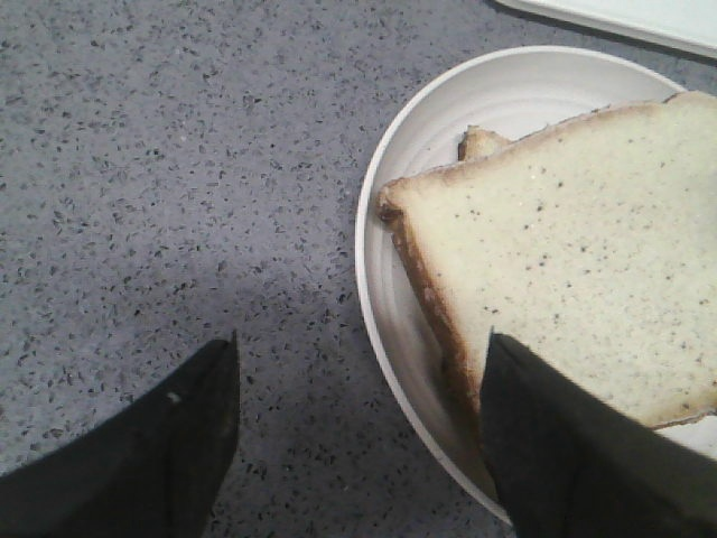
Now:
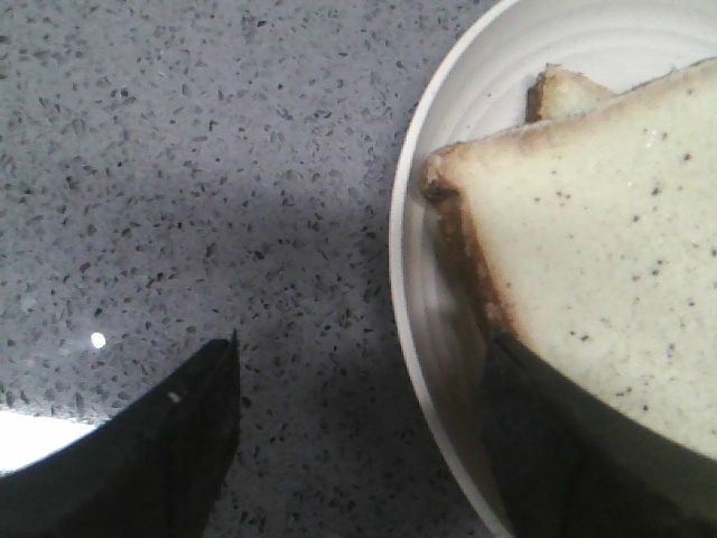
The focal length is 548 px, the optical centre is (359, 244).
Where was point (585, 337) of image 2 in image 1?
[495, 311]
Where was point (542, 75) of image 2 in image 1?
[466, 134]
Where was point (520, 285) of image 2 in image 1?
[447, 275]
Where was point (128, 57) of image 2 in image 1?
[157, 127]
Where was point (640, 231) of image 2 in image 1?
[529, 236]
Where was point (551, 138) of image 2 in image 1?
[465, 173]
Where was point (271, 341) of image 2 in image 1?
[268, 332]
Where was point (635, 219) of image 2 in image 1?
[526, 227]
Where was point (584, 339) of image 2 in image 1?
[494, 311]
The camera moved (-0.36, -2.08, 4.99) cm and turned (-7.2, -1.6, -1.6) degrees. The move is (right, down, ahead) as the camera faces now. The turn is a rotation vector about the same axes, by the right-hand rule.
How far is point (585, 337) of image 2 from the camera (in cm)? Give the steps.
In image 1: (495, 311)
Lens distortion: small
Corrected for the turn = (495, 311) rotated by (7.2, 1.6, 1.6) degrees = (509, 246)
Shift in y = 246 − 337 = -91 px
Pixels from centre = 246 − 244 = 2 px
Depth = (focal length × move down − pixels from centre × move ahead) ÷ shift = (548 × (-2.08) − 2 × 4.99) ÷ (-91) = (-1139.84 − 9.98) ÷ (-91) = -1149.82 ÷ (-91) = 12.6 cm
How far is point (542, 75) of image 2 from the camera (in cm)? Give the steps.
In image 1: (466, 134)
Lens distortion: small
Corrected for the turn = (466, 134) rotated by (7.2, 1.6, 1.6) degrees = (490, 63)
Shift in x = 490 − 542 = -52 px
Pixels from centre = 490 − 359 = 131 px
Depth = (focal length × move right − pixels from centre × move ahead) ÷ shift = (548 × (-0.36) − 131 × 4.99) ÷ (-52) = (-197.28 − 653.69) ÷ (-52) = -850.97 ÷ (-52) = 16.4 cm
